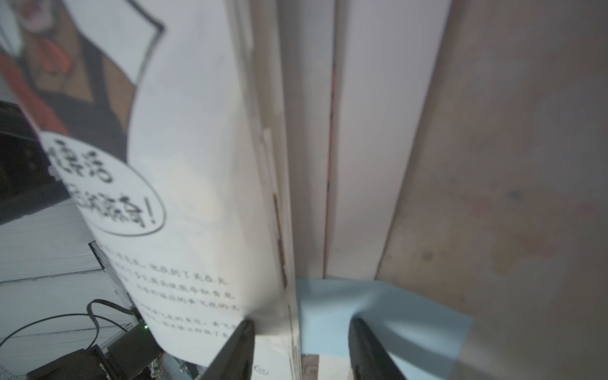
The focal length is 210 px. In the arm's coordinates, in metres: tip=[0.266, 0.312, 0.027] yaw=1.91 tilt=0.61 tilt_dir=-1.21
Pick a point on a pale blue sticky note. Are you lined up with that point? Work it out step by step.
Pale blue sticky note: at (395, 316)
Where the gripper would land if lowered straight down: (302, 319)
Error right in the picture ≈ 0.033 m
Error up in the picture ≈ 0.017 m
Picture right, in the arm's axes = (cos(yaw), sin(yaw)) = (cos(1.91), sin(1.91)) = (-0.333, 0.943)
Picture up, in the arm's axes = (-sin(yaw), cos(yaw)) = (-0.943, -0.333)
Move = error right × picture right + error up × picture up = 0.033 × (-0.333, 0.943) + 0.017 × (-0.943, -0.333) = (-0.027, 0.025) m
Target = tip + move = (0.266, 0.312) + (-0.027, 0.025) = (0.239, 0.337) m
Length of the move = √((-0.027)² + 0.025²) = 0.037 m
Lined up (within 0.02 m)? 0.037 ≥ 0.02, so no
